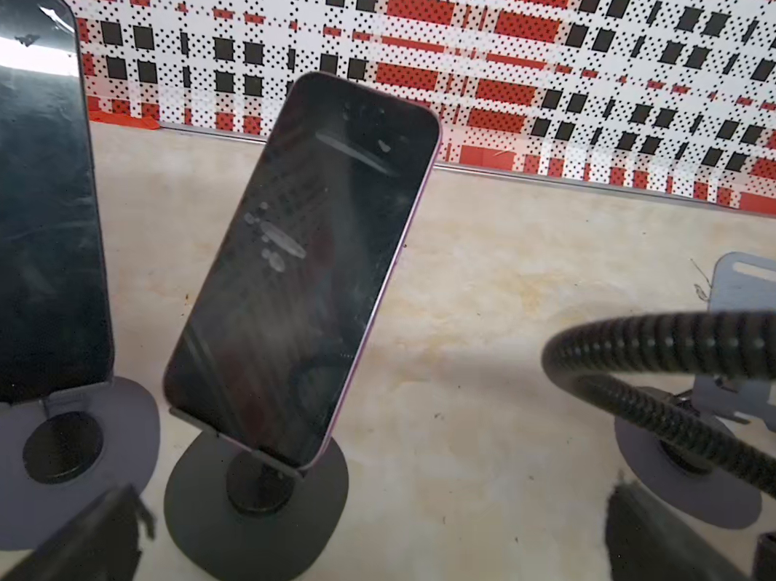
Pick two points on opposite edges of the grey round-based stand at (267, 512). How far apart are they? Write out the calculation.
Physical span ≈ 8.2 cm
Edges: (164, 507), (339, 517)
Span in pixels = sqrt((339 - 164)^2 + (517 - 507)^2) = 175 px
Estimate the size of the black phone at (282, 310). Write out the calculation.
Physical span ≈ 14.5 cm
Edges: (233, 441), (366, 88)
Span in pixels = sqrt((366 - 233)^2 + (441 - 88)^2) = 377 px
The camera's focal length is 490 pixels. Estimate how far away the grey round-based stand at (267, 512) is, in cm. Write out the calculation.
Distance = focal length * physical span / span in pixels = 490 * 8.2 / 175 = 23.0 cm
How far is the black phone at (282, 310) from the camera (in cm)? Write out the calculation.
Distance = focal length * physical span / span in pixels = 490 * 14.5 / 377 = 18.8 cm
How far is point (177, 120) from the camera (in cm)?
55.5
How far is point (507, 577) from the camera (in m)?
0.229
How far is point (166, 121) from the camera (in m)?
0.552
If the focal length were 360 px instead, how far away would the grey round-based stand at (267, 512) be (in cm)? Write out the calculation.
Distance = focal length * physical span / span in pixels = 360 * 8.2 / 175 = 16.9 cm
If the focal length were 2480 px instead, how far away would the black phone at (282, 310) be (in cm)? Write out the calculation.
Distance = focal length * physical span / span in pixels = 2480 * 14.5 / 377 = 95.4 cm
